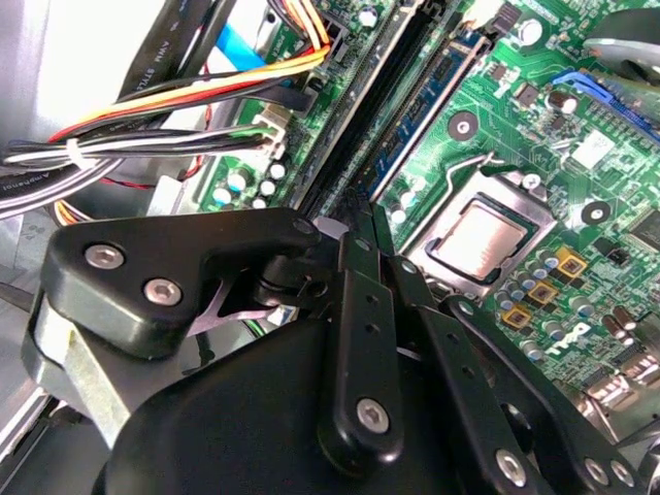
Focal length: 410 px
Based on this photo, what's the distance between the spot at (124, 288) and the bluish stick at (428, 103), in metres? The distance is about 0.121 metres.
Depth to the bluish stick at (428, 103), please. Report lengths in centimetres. About 14.8 centimetres from the camera.
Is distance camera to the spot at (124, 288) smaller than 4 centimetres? no
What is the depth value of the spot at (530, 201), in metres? Approximately 0.174 metres.
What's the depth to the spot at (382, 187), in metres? Depth: 0.171 metres.
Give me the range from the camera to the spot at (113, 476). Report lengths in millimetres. Depth: 50 millimetres.
